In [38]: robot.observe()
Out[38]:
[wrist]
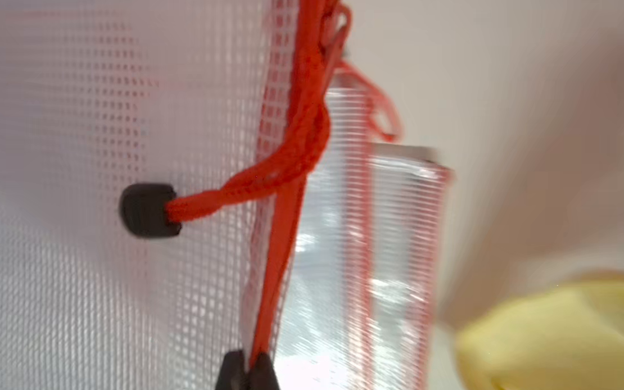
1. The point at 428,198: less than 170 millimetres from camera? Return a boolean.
false
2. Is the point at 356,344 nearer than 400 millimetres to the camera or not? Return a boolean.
true
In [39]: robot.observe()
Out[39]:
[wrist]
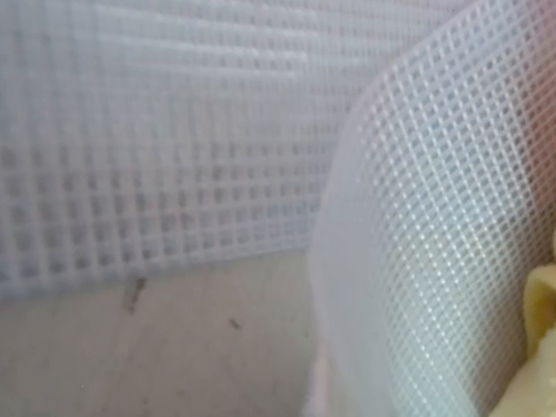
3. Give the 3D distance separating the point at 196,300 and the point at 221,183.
~18 millimetres
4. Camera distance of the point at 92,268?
~67 millimetres
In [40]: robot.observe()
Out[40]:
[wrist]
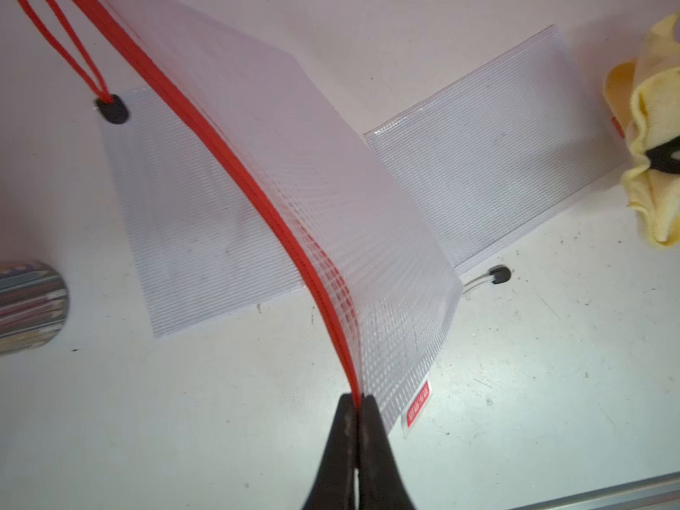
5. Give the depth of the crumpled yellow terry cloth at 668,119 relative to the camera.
~195 millimetres
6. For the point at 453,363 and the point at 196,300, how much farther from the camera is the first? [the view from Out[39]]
~21 millimetres
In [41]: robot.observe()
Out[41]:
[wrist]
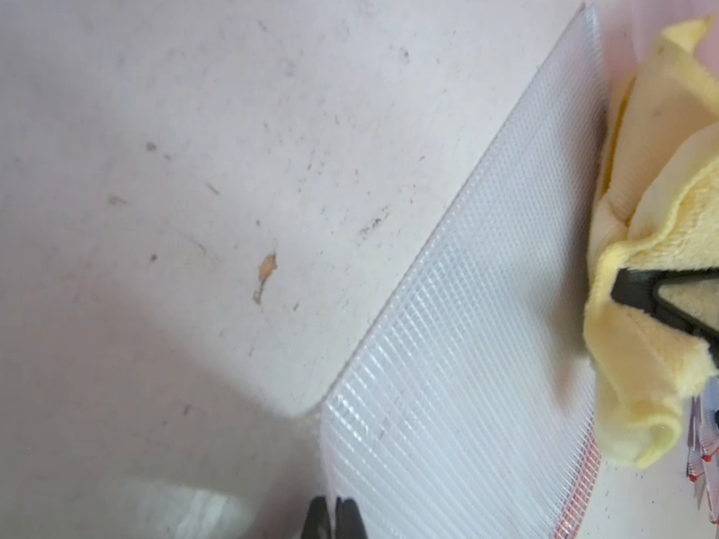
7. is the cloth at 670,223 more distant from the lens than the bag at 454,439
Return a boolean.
true
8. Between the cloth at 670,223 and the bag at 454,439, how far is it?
~120 millimetres
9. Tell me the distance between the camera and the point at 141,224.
~68 millimetres
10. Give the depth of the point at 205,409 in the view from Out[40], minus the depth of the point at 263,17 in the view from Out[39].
225 millimetres
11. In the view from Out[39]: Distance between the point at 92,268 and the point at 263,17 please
~44 millimetres
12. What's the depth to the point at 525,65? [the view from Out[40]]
~297 millimetres
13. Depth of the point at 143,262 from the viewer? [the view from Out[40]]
~302 millimetres
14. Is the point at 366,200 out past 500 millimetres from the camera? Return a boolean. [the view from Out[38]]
false
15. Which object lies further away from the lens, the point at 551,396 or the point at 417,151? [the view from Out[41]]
the point at 551,396
